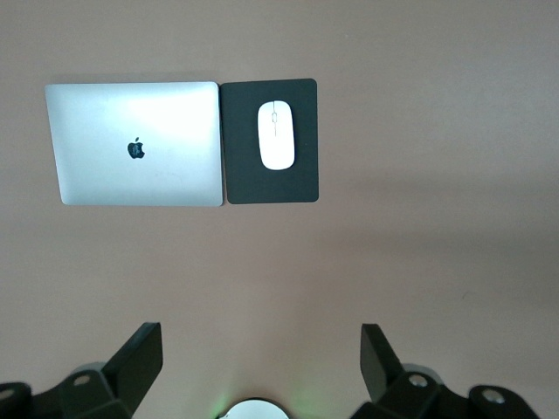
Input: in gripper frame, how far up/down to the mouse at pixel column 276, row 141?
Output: Up: 5.8 inches.
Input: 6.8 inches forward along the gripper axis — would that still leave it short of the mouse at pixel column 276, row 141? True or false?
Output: True.
